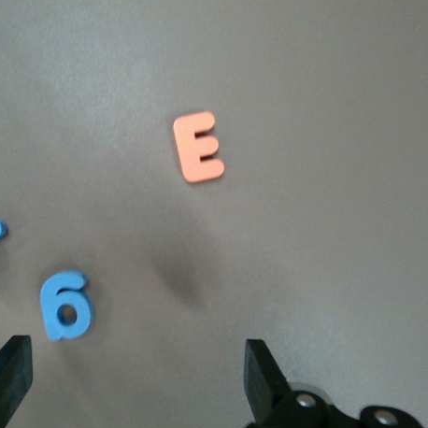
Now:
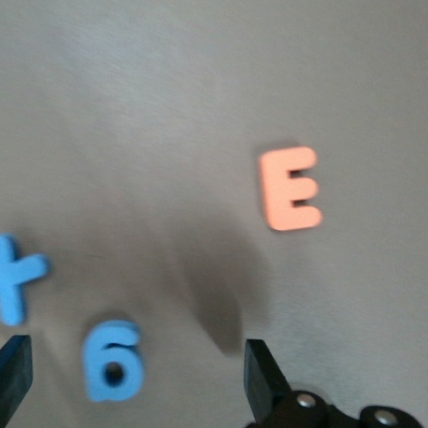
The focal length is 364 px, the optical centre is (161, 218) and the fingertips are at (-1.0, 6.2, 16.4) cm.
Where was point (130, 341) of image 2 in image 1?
[78, 285]
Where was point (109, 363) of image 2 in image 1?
[63, 306]
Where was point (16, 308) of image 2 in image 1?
out of view
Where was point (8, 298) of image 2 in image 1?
out of view
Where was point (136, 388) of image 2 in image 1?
[86, 325]
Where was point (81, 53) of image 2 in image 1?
[21, 51]
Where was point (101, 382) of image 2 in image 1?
[57, 323]
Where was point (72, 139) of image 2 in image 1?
[18, 122]
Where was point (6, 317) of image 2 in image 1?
out of view
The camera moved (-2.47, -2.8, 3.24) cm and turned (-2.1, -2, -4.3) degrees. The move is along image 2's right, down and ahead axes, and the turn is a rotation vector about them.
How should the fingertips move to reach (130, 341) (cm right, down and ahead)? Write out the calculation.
In image 1: (78, 285)
Lens distortion: small
Without the rotation = (78, 285) rotated by (2.1, 2, 4.3) degrees = (87, 265)
Disparity in y = 265 - 341 = -76 px
Pixels from centre = 265 - 218 = 47 px
Depth = (focal length * move down - pixels from centre * move ahead) / disparity = (364 * (-2.8) - 47 * 3.24) / (-76) = (-1019.2 - 152.28) / (-76) = -1171.48 / (-76) = 15.4 cm
Right of the camera = (x - centre x) * depth / focal length = (130 - 161) * 15.4 / 364 = -1.3 cm
Down from the camera = (y - centre y) * depth / focal length = (341 - 218) * 15.4 / 364 = 5.2 cm
From the fingertips = (right, down, depth) - fingertips = (-1.3, 5.2, 15.4) - (-1.0, 6.2, 16.4) = (-0.3, -1.0, -1.0) cm
Between the fingers? maybe
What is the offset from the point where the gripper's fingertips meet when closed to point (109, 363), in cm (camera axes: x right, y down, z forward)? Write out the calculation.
In image 1: (63, 306)
Lens distortion: small
Without the rotation = (63, 306) rotated by (2.1, 2, 4.3) degrees = (71, 284)
Disparity in y = 284 - 363 = -79 px
Pixels from centre = 284 - 218 = 66 px
Depth = (focal length * move down - pixels from centre * move ahead) / disparity = (364 * (-2.8) - 66 * 3.24) / (-79) = (-1019.2 - 213.84) / (-79) = -1233.04 / (-79) = 15.6 cm
Right of the camera = (x - centre x) * depth / focal length = (109 - 161) * 15.6 / 364 = -2.2 cm
Down from the camera = (y - centre y) * depth / focal length = (363 - 218) * 15.6 / 364 = 6.2 cm
From the fingertips = (right, down, depth) - fingertips = (-2.2, 6.2, 15.6) - (-1.0, 6.2, 16.4) = (-1.2, 0.0, -0.8) cm
Between the fingers? yes
